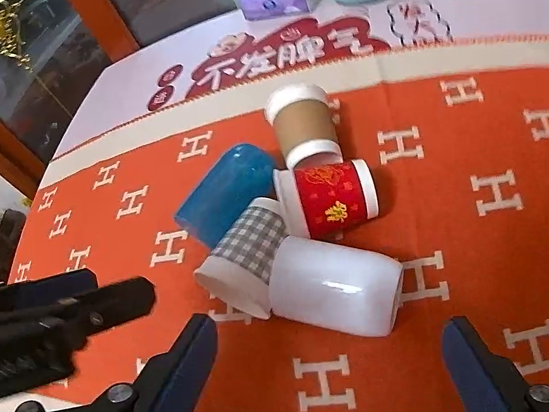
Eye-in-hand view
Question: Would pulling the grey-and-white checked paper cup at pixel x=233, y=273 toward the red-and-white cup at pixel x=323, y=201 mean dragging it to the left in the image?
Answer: No

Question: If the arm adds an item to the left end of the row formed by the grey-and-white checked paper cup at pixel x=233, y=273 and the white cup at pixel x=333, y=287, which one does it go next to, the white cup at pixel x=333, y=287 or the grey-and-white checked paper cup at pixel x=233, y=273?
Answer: The grey-and-white checked paper cup

